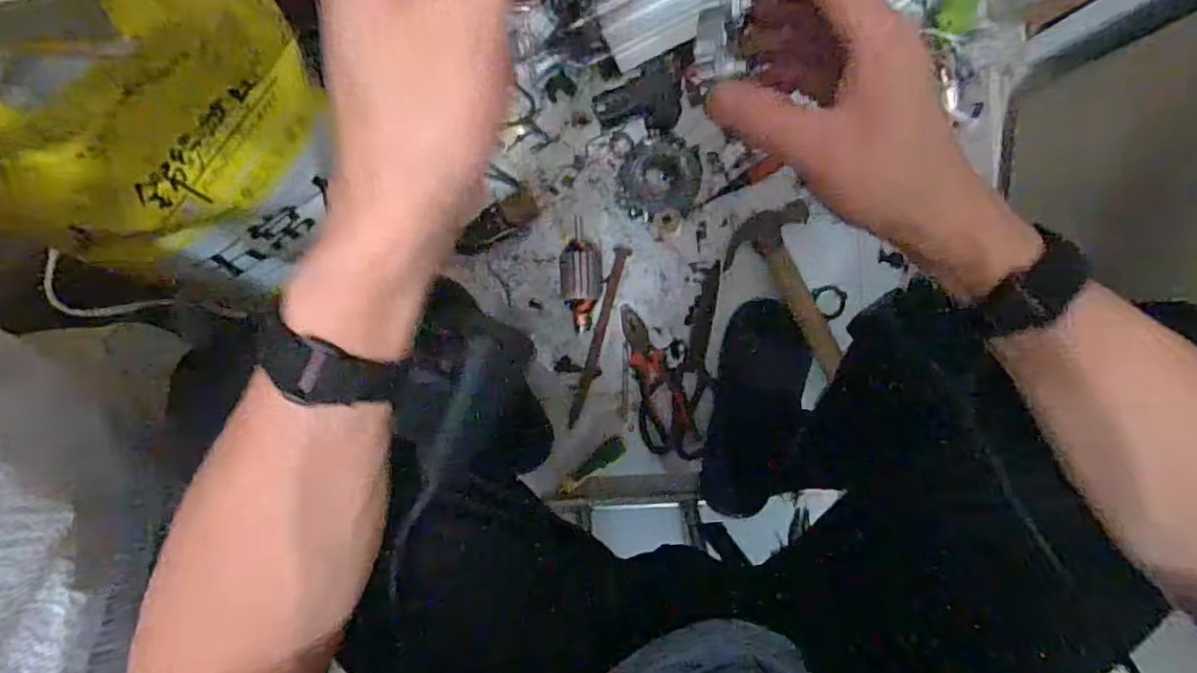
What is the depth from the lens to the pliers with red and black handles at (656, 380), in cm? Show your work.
Edges: (630, 306), (655, 454)
Physical size across the line of sight ≈ 20.0 cm
Apparent size = √((655 - 630)² + (454 - 306)²) = 150 px
Focal length ≈ 590 px
Distance from the camera = focal length · physical size / apparent size = 590 · 20.0 / 150 = 78.7 cm
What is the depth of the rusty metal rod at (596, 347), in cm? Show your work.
Edges: (624, 246), (573, 425)
Physical size across the line of sight ≈ 24.8 cm
Apparent size = √((624 - 573)² + (425 - 246)²) = 186 px
Distance from the camera = focal length · physical size / apparent size = 590 · 24.8 / 186 = 78.7 cm
